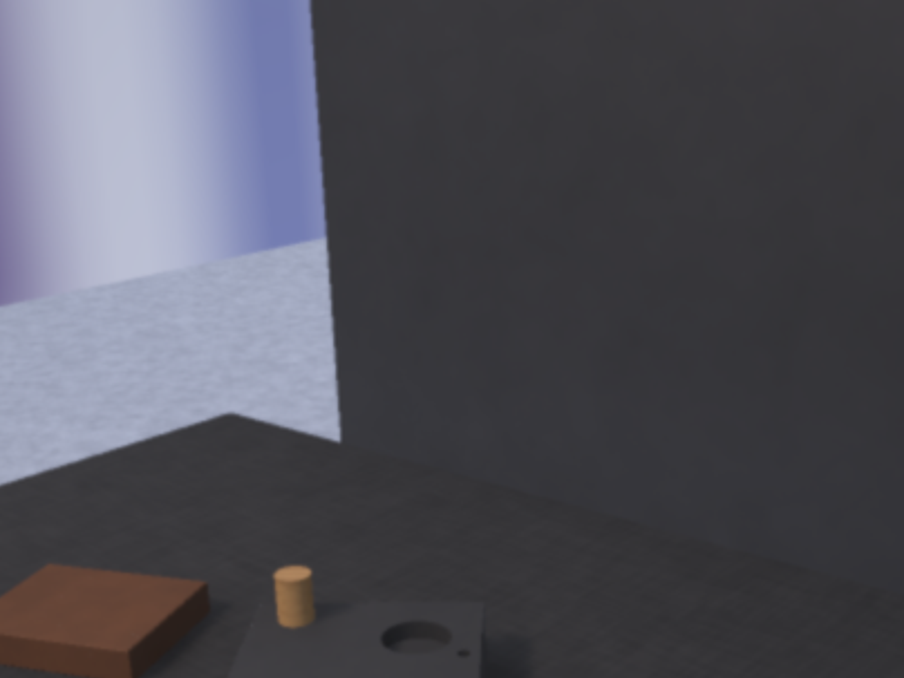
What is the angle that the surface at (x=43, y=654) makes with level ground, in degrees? Approximately 90°
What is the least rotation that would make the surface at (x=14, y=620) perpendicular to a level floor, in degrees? Approximately 90°
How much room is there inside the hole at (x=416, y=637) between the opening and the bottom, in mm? Approximately 11 millimeters
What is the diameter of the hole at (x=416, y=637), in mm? Approximately 39 millimeters
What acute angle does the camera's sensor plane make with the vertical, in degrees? Approximately 14°
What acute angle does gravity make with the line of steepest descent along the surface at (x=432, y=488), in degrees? Approximately 90°
